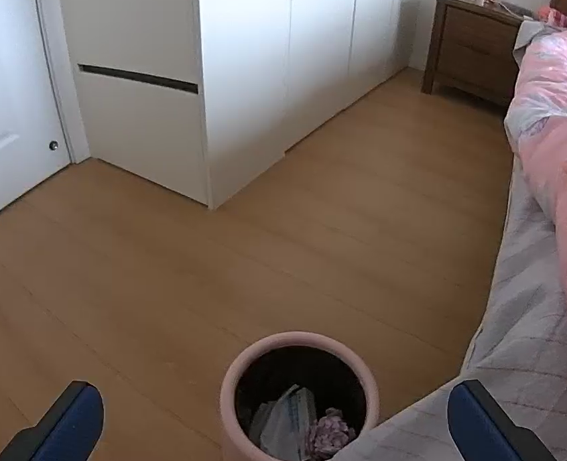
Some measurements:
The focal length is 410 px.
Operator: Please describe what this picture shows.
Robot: The picture shows a bedroom with a wood-look floor, white cabinets, a brown nightstand and a bed with pink and grey bedding, with an open pink bin holding some discarded items in the foreground between two dark gripper fingers.
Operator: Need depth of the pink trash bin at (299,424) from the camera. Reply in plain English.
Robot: The camera's distance to the pink trash bin at (299,424) comes out to 19.3 inches.
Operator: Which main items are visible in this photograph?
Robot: Bin, bed, white cabinets, wooden nightstand, door
